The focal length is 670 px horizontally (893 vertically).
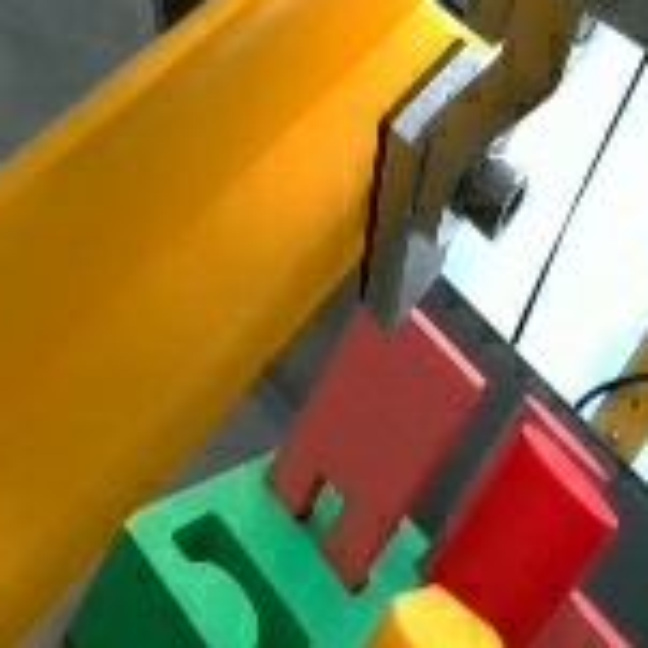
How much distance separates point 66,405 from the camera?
0.095m

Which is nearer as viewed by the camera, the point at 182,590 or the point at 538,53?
the point at 538,53

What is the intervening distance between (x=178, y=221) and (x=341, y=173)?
30 millimetres

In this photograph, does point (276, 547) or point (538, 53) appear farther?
point (276, 547)

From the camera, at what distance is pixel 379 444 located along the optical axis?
1.076ft

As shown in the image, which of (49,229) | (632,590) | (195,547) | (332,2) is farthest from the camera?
(632,590)

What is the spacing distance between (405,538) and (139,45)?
0.385 meters

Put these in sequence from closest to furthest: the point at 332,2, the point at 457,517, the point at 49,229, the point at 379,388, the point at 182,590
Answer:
the point at 49,229 < the point at 332,2 < the point at 182,590 < the point at 379,388 < the point at 457,517

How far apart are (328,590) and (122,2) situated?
0.423m

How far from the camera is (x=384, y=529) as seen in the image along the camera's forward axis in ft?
1.077

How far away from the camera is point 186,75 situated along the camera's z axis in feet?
0.345

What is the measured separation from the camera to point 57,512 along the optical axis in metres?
0.092

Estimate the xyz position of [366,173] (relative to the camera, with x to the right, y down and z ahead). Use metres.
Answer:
(0.007, -0.020, 0.120)

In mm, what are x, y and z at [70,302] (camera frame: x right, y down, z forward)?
(-38, -2, 97)

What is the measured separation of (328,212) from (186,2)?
49 mm

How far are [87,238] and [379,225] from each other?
1.94 inches

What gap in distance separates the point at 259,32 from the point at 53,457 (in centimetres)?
6.2

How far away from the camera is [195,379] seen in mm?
101

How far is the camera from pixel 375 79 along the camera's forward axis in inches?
5.03

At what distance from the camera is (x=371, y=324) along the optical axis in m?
0.330

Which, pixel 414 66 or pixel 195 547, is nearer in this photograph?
pixel 414 66

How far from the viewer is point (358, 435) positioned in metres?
0.332

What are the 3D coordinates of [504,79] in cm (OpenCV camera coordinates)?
(2.7, -2.7, 10.2)
